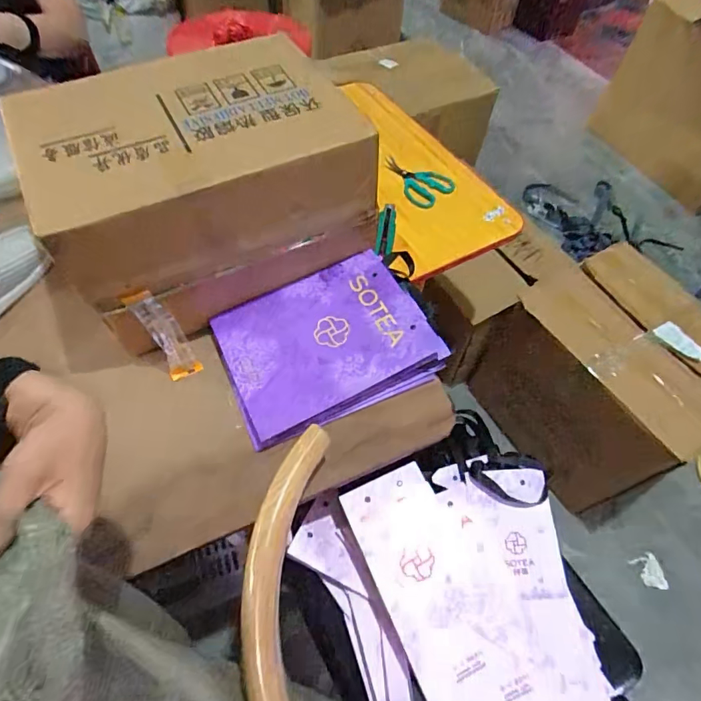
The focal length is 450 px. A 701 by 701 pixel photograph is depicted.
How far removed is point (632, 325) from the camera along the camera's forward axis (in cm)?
94.5

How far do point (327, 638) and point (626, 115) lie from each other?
201.0 cm

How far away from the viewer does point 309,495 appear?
57.7 centimetres

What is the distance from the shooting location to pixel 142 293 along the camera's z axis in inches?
21.19

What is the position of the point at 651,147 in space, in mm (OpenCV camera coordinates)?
(1165, -788, 1739)

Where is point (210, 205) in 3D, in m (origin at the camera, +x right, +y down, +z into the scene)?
(-0.157, -0.163, 0.505)

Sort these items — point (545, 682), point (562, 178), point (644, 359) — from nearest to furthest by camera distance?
point (545, 682)
point (644, 359)
point (562, 178)

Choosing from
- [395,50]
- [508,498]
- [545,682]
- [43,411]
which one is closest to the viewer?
[43,411]

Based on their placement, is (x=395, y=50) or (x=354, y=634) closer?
(x=354, y=634)

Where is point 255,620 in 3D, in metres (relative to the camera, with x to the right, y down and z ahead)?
(-0.093, 0.263, 0.445)

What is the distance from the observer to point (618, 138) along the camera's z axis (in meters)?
1.77

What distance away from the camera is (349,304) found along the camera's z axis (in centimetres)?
66.1

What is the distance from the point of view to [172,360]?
61.8 centimetres

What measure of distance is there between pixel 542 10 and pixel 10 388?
2.56 meters

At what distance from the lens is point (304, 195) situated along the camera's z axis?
0.55 metres

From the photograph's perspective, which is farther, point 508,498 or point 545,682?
point 508,498

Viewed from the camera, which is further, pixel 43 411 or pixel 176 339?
pixel 176 339

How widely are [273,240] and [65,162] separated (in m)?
0.40

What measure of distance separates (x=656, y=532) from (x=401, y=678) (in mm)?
925

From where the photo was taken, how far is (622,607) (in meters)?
1.07

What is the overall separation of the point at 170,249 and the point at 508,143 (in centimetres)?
179.2

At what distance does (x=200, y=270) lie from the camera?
568mm

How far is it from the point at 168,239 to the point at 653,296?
99.8 centimetres
